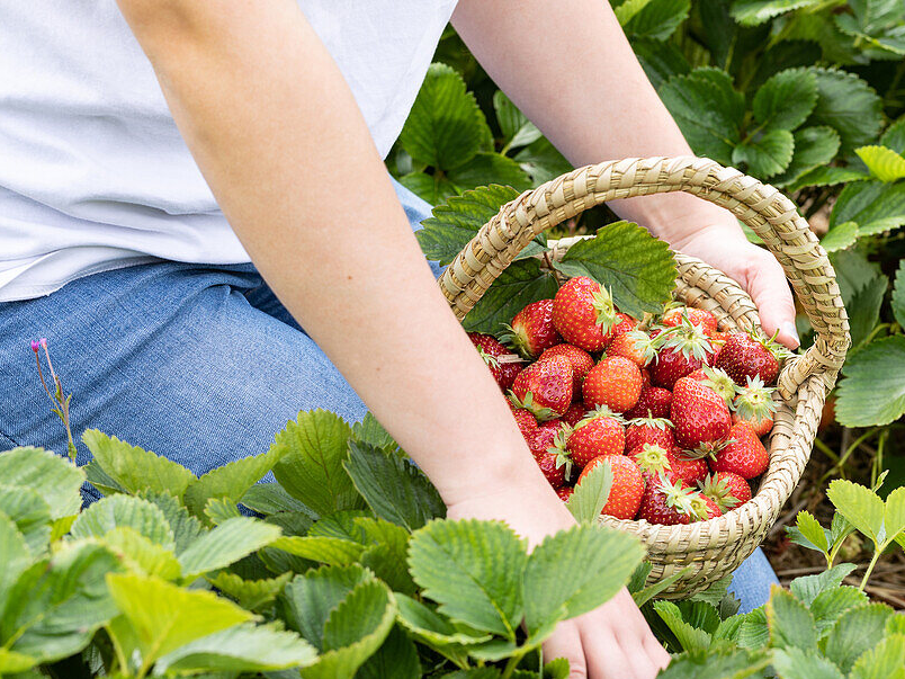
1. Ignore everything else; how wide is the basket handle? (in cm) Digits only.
20.5
